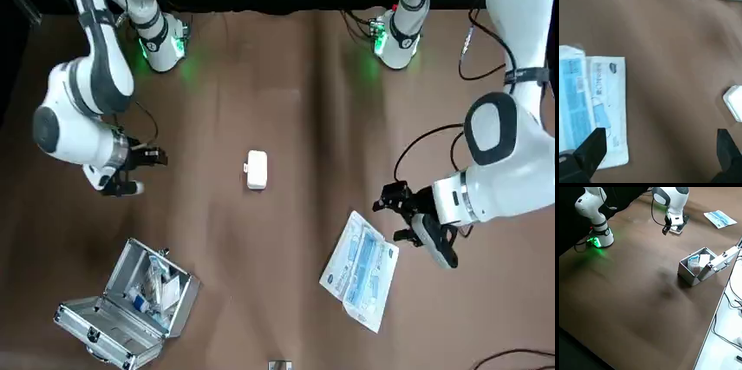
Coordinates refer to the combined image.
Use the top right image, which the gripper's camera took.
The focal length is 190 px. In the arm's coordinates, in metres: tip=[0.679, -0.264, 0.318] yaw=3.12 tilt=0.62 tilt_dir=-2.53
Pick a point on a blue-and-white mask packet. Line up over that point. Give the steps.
Blue-and-white mask packet: at (570, 97)
Spot straight below the gripper: (603, 120)
Offset right in the picture ≈ -0.069 m
Offset up in the picture ≈ 0.047 m
Picture right, in the arm's axes = (cos(yaw), sin(yaw)) = (cos(3.12), sin(3.12)) = (-1.000, 0.022)
Picture up, in the arm's axes = (-sin(yaw), cos(yaw)) = (-0.022, -1.000)
Move = offset right × picture right + offset up × picture up = -0.069 × (-1.000, 0.022) + 0.047 × (-0.022, -1.000) = (0.068, -0.049) m
New position = tip + move = (0.679, -0.264) + (0.068, -0.049) = (0.747, -0.313) m
Distance to move = √(0.068² + (-0.049)²) = 0.084 m
Already lined up (within 0.02 m)? 0.084 ≥ 0.02, so no
